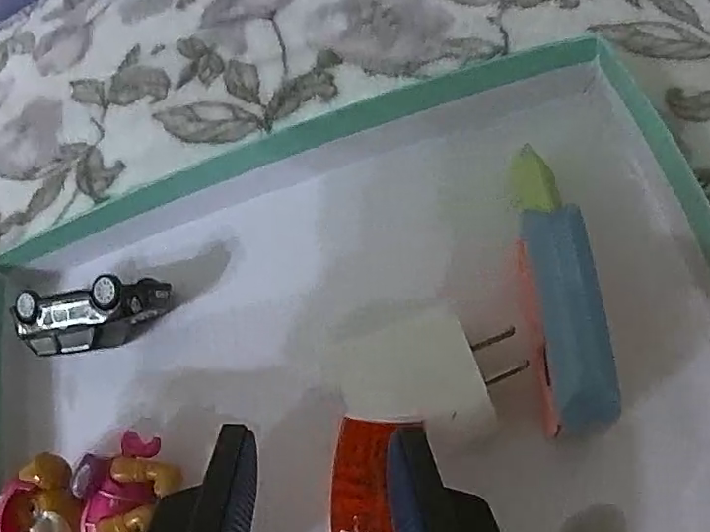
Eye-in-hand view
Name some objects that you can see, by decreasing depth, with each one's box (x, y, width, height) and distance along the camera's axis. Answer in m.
- silver toy car: [12, 274, 161, 82]; 0.227 m
- white power adapter: [333, 307, 164, 142]; 0.181 m
- blue eraser: [520, 204, 101, 228]; 0.151 m

